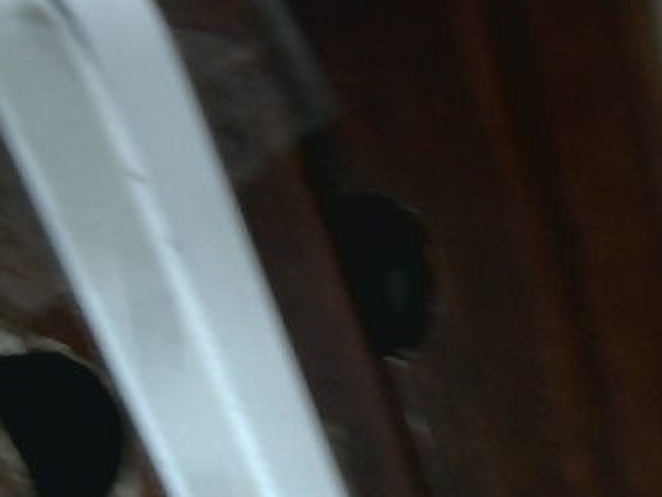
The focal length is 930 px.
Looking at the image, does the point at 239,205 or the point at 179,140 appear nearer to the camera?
the point at 179,140

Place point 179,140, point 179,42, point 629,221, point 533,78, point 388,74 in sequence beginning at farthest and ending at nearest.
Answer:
point 629,221
point 533,78
point 388,74
point 179,42
point 179,140

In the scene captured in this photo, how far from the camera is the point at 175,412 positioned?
0.187 metres

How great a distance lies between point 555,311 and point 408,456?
5.4 cm

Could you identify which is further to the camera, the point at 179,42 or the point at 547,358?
the point at 547,358

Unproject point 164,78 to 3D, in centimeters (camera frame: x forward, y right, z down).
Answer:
(14.9, -2.6, -2.6)

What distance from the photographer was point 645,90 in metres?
0.248

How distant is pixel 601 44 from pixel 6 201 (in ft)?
0.492

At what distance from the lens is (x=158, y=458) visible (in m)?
0.187

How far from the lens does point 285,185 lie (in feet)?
0.643

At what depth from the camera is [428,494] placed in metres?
0.220

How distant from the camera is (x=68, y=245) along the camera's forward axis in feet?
0.569

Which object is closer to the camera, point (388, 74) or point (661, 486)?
point (388, 74)

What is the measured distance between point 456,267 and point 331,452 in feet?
0.171

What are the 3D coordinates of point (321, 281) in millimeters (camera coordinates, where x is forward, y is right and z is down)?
(202, -2, 7)

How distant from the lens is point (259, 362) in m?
0.161

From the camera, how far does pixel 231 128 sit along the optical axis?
190 mm

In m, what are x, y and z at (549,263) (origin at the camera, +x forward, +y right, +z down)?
(0.233, 0.055, 0.004)

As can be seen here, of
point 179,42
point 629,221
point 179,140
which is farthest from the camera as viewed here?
point 629,221

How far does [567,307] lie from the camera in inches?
9.33

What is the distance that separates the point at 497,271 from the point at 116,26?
114mm

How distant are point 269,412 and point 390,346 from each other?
0.180ft

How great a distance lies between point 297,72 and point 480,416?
0.307 ft
